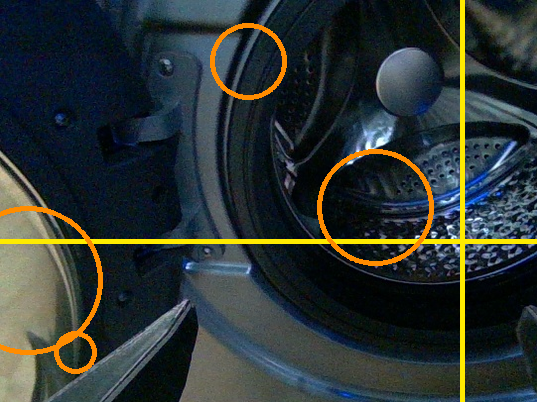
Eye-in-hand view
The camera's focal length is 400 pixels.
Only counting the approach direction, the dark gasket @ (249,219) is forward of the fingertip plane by 21.2 cm.
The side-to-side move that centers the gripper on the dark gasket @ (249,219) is 6.5 cm left.
